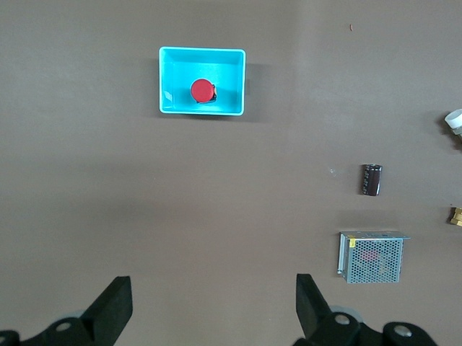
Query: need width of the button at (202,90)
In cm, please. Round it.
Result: 4 centimeters
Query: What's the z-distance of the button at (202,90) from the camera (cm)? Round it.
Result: 47 centimeters
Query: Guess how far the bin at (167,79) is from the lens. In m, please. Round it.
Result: 0.50 meters
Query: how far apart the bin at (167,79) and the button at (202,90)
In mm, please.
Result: 79 millimeters
